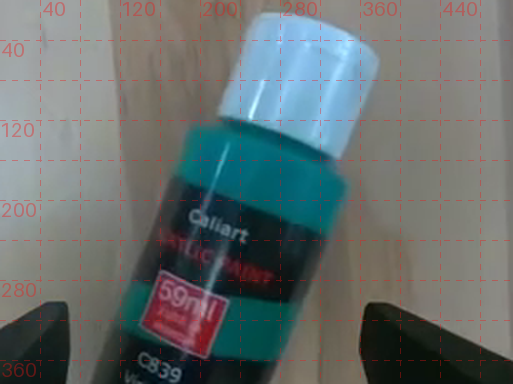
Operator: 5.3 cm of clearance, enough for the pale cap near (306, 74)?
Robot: yes
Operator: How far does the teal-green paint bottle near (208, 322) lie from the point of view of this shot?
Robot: 10 cm.
